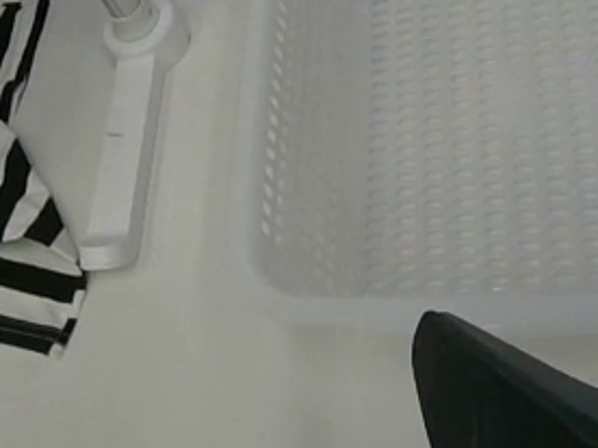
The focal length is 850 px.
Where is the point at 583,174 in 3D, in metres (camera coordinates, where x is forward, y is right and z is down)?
(0.481, 0.151, -0.027)

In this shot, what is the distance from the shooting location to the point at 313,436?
1.477ft

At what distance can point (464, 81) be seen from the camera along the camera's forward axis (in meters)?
0.527

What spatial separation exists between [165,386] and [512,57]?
0.283 m

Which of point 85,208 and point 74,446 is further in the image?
point 85,208

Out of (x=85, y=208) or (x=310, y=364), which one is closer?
(x=310, y=364)

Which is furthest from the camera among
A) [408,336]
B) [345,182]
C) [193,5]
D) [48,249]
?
[193,5]

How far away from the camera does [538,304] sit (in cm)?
34.6

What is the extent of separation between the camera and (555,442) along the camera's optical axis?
0.101 m

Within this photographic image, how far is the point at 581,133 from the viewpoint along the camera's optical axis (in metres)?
0.493

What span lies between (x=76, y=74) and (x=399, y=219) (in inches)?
10.64

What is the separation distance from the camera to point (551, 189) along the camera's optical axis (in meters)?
0.481

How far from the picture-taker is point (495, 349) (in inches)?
5.01

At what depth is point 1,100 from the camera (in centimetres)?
61.3

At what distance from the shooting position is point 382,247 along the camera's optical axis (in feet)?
1.602

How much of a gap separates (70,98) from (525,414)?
0.541 metres

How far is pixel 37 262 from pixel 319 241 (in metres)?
0.195

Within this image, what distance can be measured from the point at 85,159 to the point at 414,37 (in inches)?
9.10

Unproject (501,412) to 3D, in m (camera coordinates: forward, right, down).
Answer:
(0.117, 0.026, 0.025)

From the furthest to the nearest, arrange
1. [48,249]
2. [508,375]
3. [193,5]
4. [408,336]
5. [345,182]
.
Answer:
[193,5], [48,249], [345,182], [408,336], [508,375]

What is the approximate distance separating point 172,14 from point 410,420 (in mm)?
315

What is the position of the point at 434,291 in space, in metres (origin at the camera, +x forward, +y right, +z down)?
(0.470, 0.071, 0.036)

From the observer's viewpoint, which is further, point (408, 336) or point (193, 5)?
point (193, 5)
